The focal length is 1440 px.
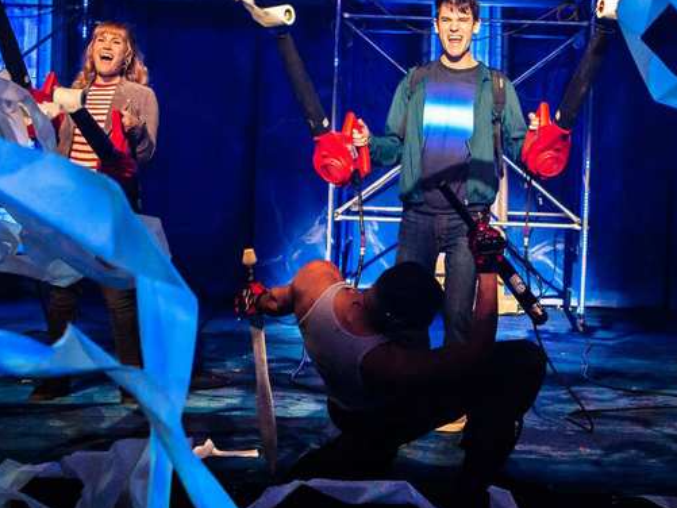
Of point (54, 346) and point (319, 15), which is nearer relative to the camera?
point (54, 346)

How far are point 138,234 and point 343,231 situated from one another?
26.0 ft

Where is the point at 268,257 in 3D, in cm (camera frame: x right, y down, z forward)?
(-45, 2, 957)

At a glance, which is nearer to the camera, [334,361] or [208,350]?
[334,361]

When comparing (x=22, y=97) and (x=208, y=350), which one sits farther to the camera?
(x=208, y=350)

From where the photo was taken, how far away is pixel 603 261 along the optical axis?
31.3 ft

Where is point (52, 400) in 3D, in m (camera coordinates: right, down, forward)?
(-1.08, 0.55, 5.67)

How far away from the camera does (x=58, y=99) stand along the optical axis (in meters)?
5.36

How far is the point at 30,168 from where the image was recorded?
4.06 feet

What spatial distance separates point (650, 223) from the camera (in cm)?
950

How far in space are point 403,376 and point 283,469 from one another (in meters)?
0.56

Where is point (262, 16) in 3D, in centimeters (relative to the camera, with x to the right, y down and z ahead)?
(-17, -54, 328)

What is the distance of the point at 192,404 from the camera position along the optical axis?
18.1 ft

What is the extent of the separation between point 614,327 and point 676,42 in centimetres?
201

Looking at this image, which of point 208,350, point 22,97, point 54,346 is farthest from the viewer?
point 208,350

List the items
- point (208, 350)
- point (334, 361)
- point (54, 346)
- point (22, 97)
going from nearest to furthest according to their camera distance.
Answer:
point (54, 346), point (22, 97), point (334, 361), point (208, 350)

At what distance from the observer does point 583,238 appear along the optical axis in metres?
8.26

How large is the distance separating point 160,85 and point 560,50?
2.93 metres

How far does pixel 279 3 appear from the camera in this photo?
9237 millimetres

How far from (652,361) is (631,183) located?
2.55m

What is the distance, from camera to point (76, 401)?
5649mm

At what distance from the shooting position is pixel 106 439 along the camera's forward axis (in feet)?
15.9

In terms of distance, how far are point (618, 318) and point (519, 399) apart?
18.0 feet
